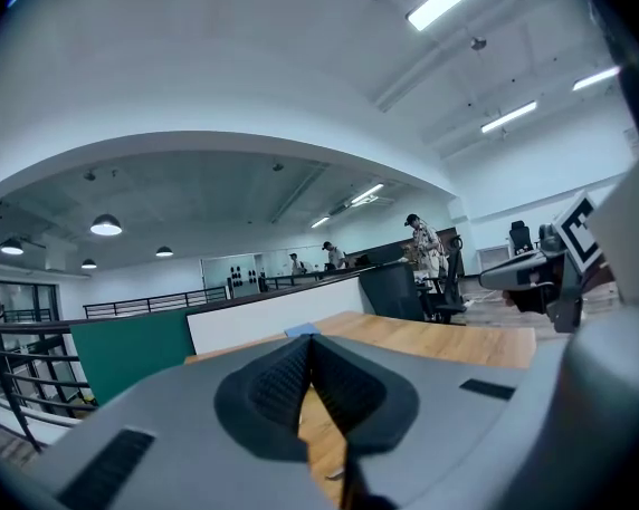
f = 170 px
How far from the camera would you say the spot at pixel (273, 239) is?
Somewhere near 553.5 cm.
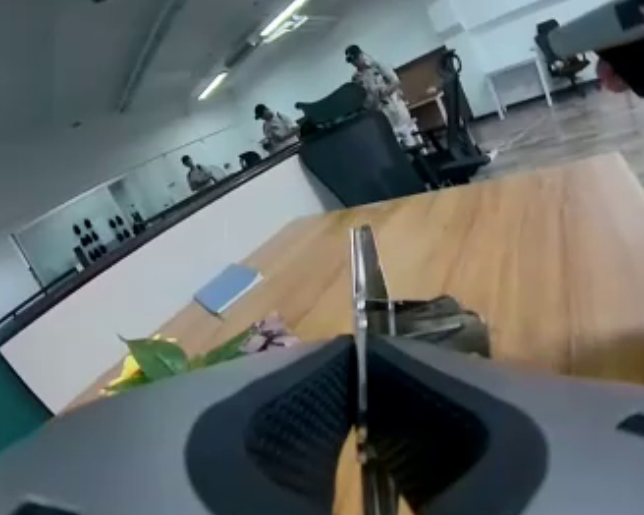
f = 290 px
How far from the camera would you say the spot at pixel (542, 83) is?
Somewhere near 287.5 cm.
